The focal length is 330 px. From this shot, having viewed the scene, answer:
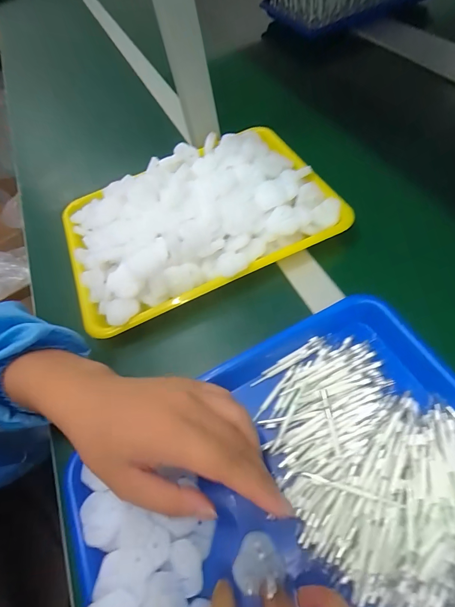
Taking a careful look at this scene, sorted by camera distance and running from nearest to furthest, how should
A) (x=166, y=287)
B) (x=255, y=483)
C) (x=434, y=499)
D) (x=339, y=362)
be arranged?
(x=255, y=483), (x=434, y=499), (x=339, y=362), (x=166, y=287)

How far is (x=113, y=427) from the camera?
21.9 centimetres

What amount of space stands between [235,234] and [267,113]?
30.47 inches

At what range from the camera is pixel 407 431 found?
0.261 m

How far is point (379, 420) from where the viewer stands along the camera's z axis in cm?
26.9

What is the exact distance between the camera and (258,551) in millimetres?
244

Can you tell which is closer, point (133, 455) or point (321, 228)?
point (133, 455)

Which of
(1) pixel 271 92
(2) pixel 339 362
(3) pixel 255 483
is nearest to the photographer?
(3) pixel 255 483

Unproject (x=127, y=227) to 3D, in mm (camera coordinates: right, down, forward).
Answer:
(-121, -91, 394)

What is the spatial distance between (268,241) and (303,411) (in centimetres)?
19.2

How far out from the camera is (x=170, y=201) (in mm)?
390

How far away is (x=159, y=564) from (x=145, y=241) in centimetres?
30.1

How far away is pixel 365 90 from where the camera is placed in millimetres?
896

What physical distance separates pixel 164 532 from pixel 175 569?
25 mm

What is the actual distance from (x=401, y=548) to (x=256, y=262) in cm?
27.6

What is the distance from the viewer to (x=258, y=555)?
0.242 metres

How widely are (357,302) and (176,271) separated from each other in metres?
0.193

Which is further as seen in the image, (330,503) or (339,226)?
(339,226)

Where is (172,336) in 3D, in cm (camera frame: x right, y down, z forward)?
(-6.6, 3.9, 38.7)

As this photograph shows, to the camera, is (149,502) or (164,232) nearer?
(149,502)

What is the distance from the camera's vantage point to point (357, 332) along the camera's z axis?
1.049 feet

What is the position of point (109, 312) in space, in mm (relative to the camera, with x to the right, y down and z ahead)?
(-134, 10, 372)

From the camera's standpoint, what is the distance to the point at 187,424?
213mm
